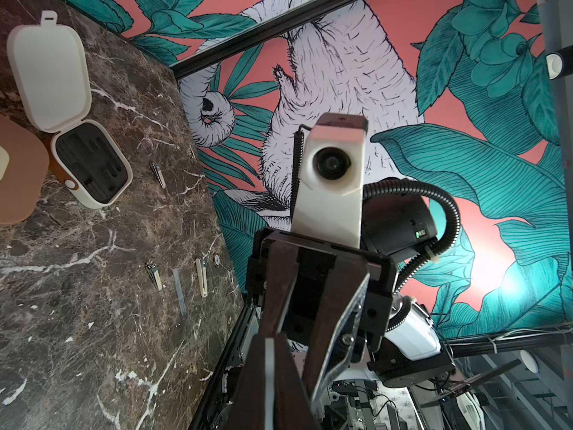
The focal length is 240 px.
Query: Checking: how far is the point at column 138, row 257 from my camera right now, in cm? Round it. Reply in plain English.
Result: The distance from the camera to the point at column 138, row 257 is 40 cm.
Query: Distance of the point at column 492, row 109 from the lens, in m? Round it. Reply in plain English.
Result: Along the camera's viewing axis, the point at column 492, row 109 is 0.67 m out.
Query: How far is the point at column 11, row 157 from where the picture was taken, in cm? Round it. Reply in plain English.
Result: From the lens, the point at column 11, row 157 is about 23 cm away.
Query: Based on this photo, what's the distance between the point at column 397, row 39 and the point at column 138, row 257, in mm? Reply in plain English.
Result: The 3D distance between the point at column 397, row 39 and the point at column 138, row 257 comes to 795 mm.
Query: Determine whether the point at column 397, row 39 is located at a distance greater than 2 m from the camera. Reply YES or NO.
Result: NO.
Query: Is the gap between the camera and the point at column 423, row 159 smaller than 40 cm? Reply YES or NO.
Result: NO.
